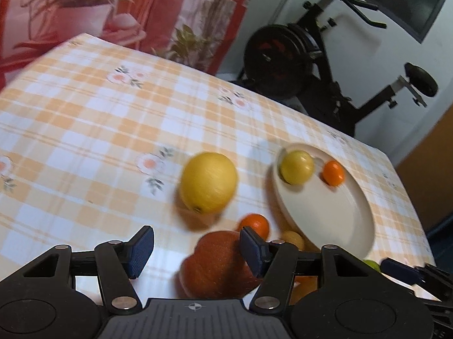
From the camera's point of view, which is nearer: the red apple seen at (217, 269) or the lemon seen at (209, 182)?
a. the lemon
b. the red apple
b. the red apple
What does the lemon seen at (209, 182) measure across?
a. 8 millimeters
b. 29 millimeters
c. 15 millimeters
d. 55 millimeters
d. 55 millimeters
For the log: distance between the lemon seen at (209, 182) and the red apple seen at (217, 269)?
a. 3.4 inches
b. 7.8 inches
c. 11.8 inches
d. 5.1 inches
a. 3.4 inches
